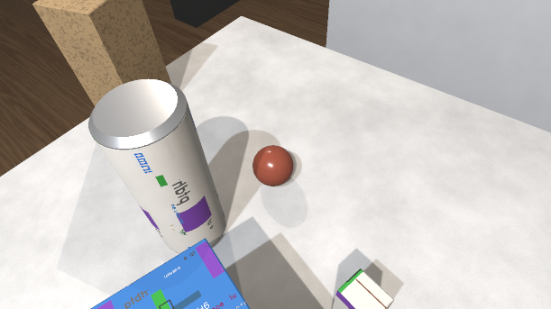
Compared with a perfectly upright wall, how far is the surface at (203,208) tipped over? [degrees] Approx. 0°.
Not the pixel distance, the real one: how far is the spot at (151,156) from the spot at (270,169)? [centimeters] Approx. 12.2 cm.
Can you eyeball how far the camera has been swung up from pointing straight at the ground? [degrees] Approx. 40°.
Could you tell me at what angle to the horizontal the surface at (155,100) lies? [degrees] Approx. 0°.
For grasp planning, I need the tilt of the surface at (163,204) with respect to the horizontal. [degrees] Approx. 90°.
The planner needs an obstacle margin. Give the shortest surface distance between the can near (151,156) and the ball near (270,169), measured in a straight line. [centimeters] Approx. 3.8 cm.
